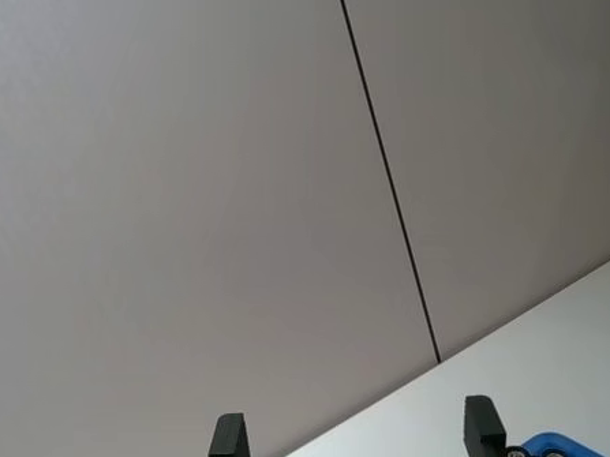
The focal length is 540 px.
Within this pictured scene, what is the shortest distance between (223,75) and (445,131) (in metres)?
0.240

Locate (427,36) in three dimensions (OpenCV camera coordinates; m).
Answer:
(0.124, -0.194, 0.538)

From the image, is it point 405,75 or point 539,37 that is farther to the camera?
point 539,37

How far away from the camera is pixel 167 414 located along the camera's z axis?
47.8 centimetres

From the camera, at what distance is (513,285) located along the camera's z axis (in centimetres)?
63.3

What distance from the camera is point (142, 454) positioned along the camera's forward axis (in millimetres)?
472

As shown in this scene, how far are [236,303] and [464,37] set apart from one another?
1.172ft

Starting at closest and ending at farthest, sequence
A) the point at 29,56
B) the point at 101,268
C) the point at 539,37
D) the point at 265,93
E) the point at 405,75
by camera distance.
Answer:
the point at 29,56 < the point at 101,268 < the point at 265,93 < the point at 405,75 < the point at 539,37

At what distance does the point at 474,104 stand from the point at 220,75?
276 millimetres

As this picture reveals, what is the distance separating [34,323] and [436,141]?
407 mm

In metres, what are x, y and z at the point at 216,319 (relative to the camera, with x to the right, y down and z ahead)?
(-0.079, 0.082, 0.488)

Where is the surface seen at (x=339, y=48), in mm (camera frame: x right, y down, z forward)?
(32, -168, 504)

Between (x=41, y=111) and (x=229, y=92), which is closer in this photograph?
(x=41, y=111)

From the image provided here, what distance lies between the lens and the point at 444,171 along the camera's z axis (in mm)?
570

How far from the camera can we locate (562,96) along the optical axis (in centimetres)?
61.8

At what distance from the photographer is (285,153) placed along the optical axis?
49.7 centimetres

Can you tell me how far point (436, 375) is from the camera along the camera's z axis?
56.9 cm

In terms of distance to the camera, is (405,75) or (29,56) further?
(405,75)

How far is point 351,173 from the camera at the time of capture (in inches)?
20.72

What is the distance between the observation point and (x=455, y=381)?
1.808ft

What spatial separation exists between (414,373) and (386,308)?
87 millimetres

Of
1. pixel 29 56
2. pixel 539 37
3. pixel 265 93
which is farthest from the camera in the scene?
pixel 539 37

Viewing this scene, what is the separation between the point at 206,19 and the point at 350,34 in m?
0.135
